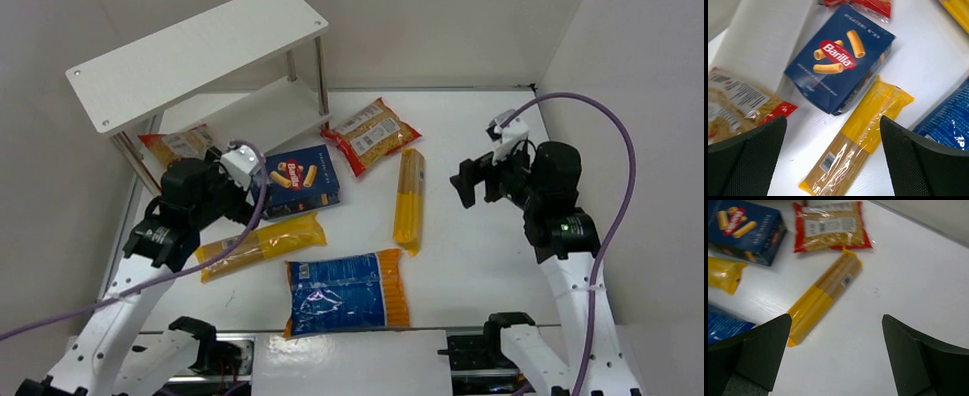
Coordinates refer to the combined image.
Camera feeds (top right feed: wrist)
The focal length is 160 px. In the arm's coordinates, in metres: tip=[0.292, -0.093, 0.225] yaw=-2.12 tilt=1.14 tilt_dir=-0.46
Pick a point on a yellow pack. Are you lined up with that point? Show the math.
Yellow pack: at (859, 138)
Where the gripper would land if it went straight down: (854, 130)
Offset right in the image ≈ 0.010 m
Offset up in the image ≈ -0.018 m
Image right, in the arm's axes = (cos(yaw), sin(yaw)) = (cos(-2.12), sin(-2.12)) = (-0.522, -0.853)
Image up, in the arm's axes = (-sin(yaw), cos(yaw)) = (0.853, -0.522)
Move = offset right * image right + offset up * image up = 0.010 * (-0.522, -0.853) + (-0.018) * (0.853, -0.522) = (-0.021, 0.001) m
New position = tip + move = (0.292, -0.093) + (-0.021, 0.001) = (0.271, -0.092) m
Length of the move = sqrt((-0.021)^2 + 0.001^2) = 0.021 m
Lined up (within 0.02 m)? 0.021 >= 0.02, so no
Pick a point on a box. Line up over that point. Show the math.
Box: at (838, 61)
Where the gripper would land if it went straight down: (854, 130)
Offset right in the image ≈ -0.023 m
Offset up in the image ≈ 0.131 m
Image right, in the arm's axes = (cos(yaw), sin(yaw)) = (cos(-2.12), sin(-2.12)) = (-0.522, -0.853)
Image up, in the arm's axes = (-sin(yaw), cos(yaw)) = (0.853, -0.522)
Move = offset right * image right + offset up * image up = -0.023 * (-0.522, -0.853) + 0.131 * (0.853, -0.522) = (0.124, -0.049) m
New position = tip + move = (0.292, -0.093) + (0.124, -0.049) = (0.416, -0.142) m
Length of the move = sqrt(0.124^2 + (-0.049)^2) = 0.133 m
Lined up already (within 0.02 m)? 0.133 >= 0.02, so no
